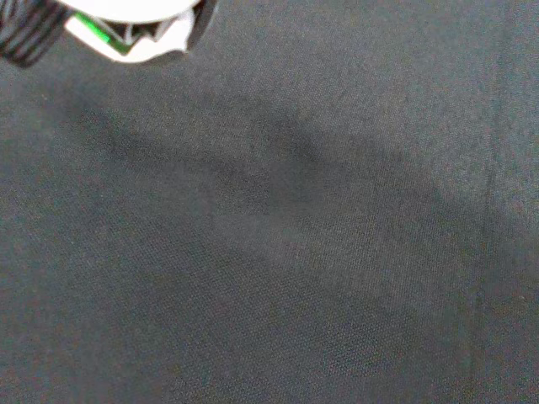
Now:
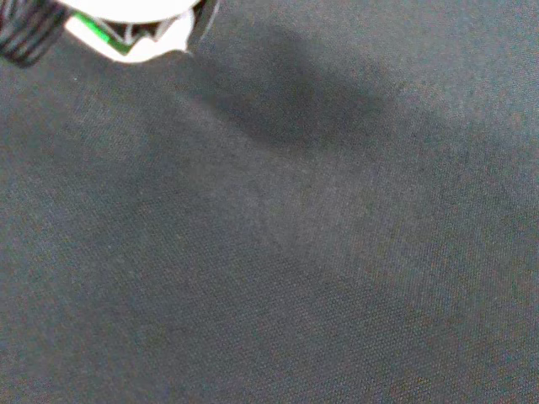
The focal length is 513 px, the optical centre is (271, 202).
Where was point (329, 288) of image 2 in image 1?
[269, 276]
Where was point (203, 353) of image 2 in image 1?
[152, 334]
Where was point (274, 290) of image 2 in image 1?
[219, 279]
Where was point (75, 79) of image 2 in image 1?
[44, 95]
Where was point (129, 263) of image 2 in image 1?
[88, 256]
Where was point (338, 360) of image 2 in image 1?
[274, 339]
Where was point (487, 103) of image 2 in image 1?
[421, 110]
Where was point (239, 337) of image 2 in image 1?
[186, 320]
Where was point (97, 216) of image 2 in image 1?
[61, 215]
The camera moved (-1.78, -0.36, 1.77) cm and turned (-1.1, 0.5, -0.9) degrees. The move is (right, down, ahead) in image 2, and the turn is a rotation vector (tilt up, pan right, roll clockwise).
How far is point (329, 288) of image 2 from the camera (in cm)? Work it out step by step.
Same point in image 1: (269, 276)
Lens distortion: small
Without the rotation = (269, 276) rotated by (1.1, -0.5, 0.9) degrees = (263, 266)
Disparity in x = 263 - 329 = -66 px
Pixels from centre = 263 - 271 = -8 px
Depth = (focal length × move right - pixels from centre × move ahead) / disparity = (513 × (-1.78) - (-8) × 1.77) / (-66) = (-913.14 - (-14.16)) / (-66) = -898.98 / (-66) = 13.6 cm
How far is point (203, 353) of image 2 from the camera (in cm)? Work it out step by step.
Same point in image 1: (152, 334)
Lens distortion: small
Without the rotation = (152, 334) rotated by (1.1, -0.5, 0.9) degrees = (146, 322)
Disparity in x = 146 - 203 = -57 px
Pixels from centre = 146 - 271 = -125 px
Depth = (focal length × move right - pixels from centre × move ahead) / disparity = (513 × (-1.78) - (-125) × 1.77) / (-57) = (-913.14 - (-221.25)) / (-57) = -691.89 / (-57) = 12.1 cm
